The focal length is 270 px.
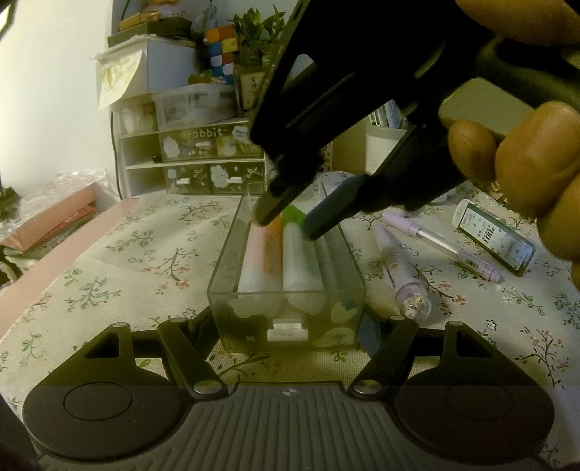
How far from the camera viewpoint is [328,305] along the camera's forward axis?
115 millimetres

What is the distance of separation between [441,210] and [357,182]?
22.5 cm

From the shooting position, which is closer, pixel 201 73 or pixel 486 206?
pixel 486 206

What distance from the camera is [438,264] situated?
200 millimetres

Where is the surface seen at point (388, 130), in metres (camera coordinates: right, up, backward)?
(0.120, 0.137, -0.290)

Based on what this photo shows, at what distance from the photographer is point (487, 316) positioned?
0.469 feet

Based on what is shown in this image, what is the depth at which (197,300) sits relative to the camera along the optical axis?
0.555ft

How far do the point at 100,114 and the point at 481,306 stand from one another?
692 millimetres

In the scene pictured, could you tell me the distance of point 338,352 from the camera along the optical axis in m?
0.134

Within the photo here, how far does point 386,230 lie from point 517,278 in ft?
0.448

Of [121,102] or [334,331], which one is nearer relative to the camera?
[334,331]

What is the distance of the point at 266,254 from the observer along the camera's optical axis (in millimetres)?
140

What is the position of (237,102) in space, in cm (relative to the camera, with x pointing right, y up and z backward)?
(-7.6, 20.9, -35.5)

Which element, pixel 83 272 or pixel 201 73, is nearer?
pixel 83 272

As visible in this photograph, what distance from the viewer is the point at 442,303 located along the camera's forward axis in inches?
6.32

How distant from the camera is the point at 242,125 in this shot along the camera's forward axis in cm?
28.9

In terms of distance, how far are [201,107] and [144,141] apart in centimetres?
11.5
